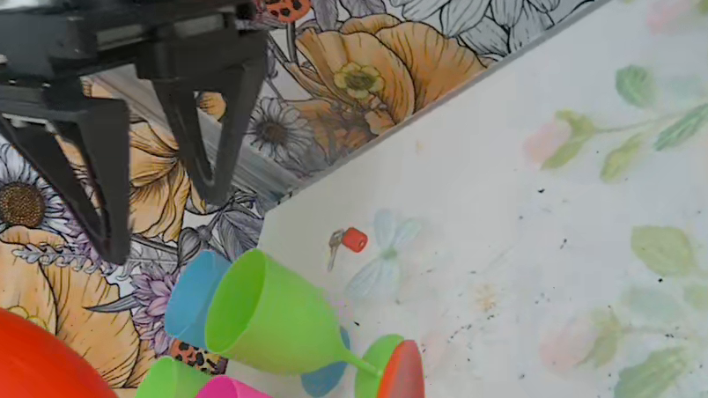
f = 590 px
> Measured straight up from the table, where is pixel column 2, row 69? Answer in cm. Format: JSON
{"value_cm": 36.3}
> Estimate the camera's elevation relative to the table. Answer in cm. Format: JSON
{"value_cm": 35.7}
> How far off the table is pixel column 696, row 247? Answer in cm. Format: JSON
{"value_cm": 0.0}
